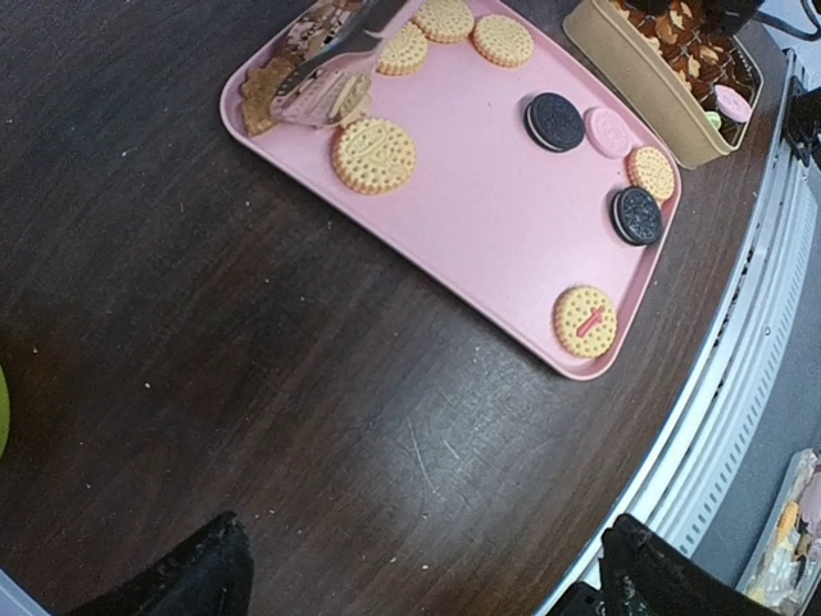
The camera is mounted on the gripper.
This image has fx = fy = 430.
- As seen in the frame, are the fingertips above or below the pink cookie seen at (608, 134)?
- The fingertips appear below the pink cookie seen at (608, 134) in the frame.
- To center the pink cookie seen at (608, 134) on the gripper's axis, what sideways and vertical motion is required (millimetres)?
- Move 142 millimetres right and 99 millimetres up.
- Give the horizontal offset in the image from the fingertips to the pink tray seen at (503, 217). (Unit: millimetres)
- Roughly 49 millimetres right.
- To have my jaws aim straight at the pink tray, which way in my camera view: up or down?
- Go up to aim at the pink tray.
